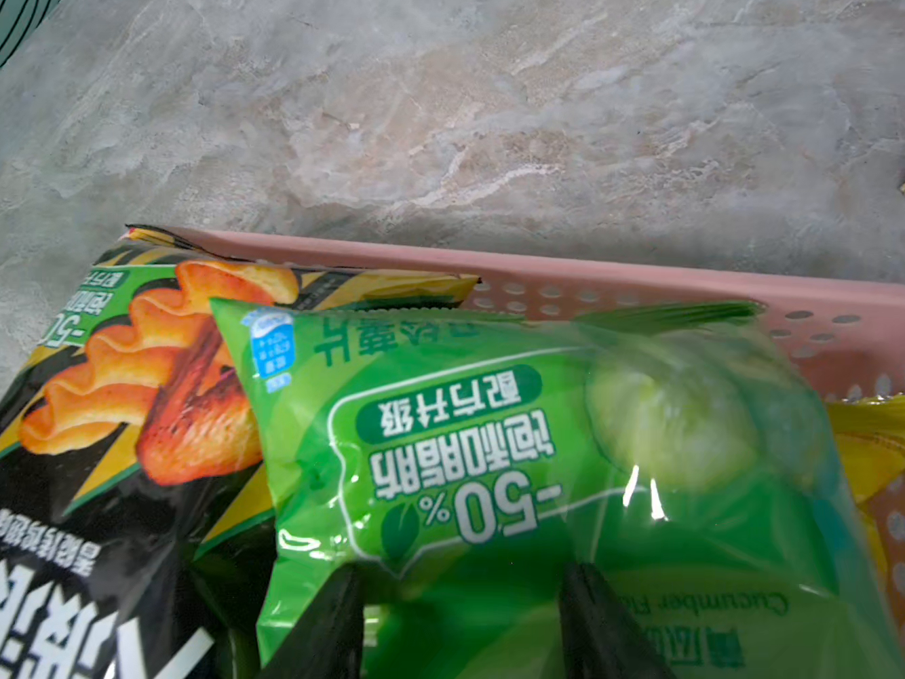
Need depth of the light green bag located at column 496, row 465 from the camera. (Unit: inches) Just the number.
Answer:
3.5
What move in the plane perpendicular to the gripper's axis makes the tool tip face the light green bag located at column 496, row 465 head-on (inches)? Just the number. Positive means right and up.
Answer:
+0.3, +1.1
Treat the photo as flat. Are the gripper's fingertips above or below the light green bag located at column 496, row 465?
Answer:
below
